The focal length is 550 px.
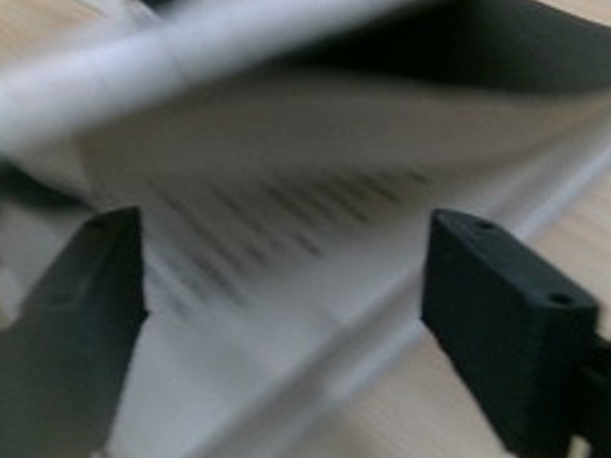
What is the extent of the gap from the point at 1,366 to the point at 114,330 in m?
0.023

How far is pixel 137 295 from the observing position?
0.316 feet

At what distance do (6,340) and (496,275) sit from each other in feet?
0.213

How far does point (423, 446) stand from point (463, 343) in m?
0.066

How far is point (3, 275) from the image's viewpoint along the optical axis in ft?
0.535

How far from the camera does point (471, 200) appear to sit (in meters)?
0.190

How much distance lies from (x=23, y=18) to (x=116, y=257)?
0.731ft

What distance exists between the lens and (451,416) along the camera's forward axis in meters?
0.150

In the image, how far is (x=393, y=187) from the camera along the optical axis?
0.606ft

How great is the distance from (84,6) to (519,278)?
0.833ft

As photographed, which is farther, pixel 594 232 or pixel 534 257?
pixel 594 232

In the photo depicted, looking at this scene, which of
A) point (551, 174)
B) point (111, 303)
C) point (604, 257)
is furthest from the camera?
point (551, 174)

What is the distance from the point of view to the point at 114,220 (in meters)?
0.092

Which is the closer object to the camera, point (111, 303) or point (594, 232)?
point (111, 303)

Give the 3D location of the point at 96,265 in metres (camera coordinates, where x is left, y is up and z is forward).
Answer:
(0.030, -0.005, 0.076)

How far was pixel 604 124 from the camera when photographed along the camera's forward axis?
22.4 cm

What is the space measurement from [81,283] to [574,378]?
6.5cm

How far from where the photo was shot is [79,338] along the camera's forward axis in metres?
0.067

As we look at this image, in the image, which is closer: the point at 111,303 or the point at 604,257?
the point at 111,303

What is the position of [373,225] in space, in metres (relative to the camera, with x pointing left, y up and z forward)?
(-0.020, 0.001, 0.174)

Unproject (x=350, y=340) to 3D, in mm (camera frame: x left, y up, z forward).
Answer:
(-12, -31, 154)

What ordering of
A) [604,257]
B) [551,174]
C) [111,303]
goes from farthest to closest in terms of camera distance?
[551,174] > [604,257] > [111,303]

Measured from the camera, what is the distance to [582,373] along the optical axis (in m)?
0.073
